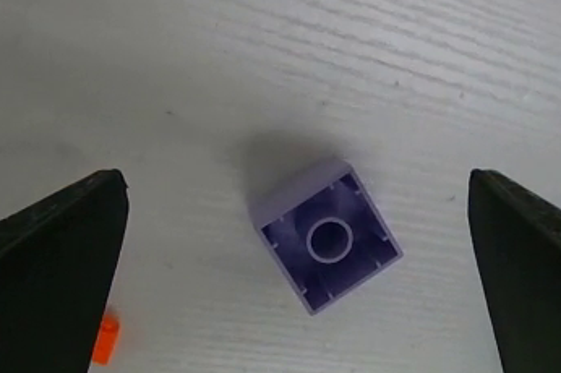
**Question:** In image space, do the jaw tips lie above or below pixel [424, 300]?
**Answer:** above

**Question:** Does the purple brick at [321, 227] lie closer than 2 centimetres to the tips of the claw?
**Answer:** no

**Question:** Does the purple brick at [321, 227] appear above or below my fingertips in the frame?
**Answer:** below

